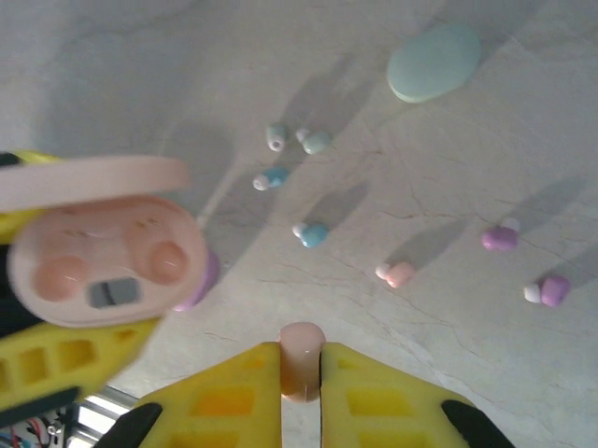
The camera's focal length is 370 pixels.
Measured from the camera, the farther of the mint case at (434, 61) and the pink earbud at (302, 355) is the mint case.
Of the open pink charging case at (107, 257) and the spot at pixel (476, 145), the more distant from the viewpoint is the spot at pixel (476, 145).
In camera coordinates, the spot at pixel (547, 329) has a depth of two hundred fifty-seven millimetres.
